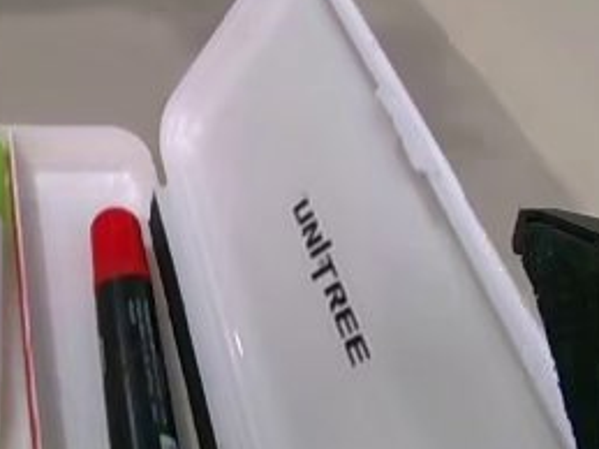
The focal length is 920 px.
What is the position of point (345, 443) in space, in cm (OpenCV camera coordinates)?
(1.0, 5.0, 21.7)

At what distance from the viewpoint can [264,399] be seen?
246 mm

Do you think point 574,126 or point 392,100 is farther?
point 574,126

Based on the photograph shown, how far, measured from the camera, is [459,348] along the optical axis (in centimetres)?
19.1

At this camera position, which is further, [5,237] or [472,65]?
[472,65]

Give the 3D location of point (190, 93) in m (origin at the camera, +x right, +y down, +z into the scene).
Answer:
(-0.037, -0.044, 0.306)

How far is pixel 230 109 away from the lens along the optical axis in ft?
0.946

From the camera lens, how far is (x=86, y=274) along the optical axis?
0.298 meters

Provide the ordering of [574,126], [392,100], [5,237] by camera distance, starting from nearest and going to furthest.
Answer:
1. [392,100]
2. [5,237]
3. [574,126]

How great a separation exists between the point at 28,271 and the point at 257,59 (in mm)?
101

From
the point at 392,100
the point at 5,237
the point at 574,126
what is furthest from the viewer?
the point at 574,126

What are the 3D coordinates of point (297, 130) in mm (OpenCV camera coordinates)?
(-1, -26, 254)

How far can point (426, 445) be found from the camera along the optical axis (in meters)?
0.194

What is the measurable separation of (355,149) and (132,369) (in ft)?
0.296

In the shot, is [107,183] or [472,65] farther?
[472,65]

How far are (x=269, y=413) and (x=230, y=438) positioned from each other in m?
0.017

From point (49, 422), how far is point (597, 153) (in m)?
0.273

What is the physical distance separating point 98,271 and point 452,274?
0.438 ft

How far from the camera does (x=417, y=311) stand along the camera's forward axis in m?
0.202

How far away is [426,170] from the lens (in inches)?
8.10

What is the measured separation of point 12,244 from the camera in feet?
0.968

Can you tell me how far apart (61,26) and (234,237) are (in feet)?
0.566

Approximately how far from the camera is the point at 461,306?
7.54 inches
